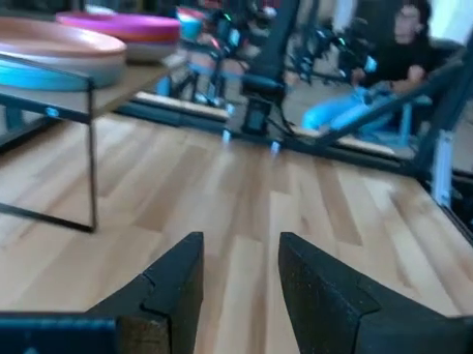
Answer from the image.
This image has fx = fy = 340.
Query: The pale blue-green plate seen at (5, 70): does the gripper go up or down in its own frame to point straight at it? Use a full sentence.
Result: In the gripper frame, the vertical direction toward the pale blue-green plate seen at (5, 70) is up.
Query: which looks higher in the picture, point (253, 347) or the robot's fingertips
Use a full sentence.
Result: The robot's fingertips are higher in the picture.
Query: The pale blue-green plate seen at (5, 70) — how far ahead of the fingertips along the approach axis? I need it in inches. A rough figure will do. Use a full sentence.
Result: Projected onto the approach axis, the distance from the fingertips to the pale blue-green plate seen at (5, 70) comes to 9 inches.
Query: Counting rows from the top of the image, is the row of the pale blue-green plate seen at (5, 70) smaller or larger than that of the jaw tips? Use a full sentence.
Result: The row number is smaller for the pale blue-green plate seen at (5, 70).
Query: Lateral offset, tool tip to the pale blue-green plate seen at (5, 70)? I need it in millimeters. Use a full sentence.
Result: Centering the tool tip on the pale blue-green plate seen at (5, 70) calls for a sideways translation of 209 millimeters to the left.
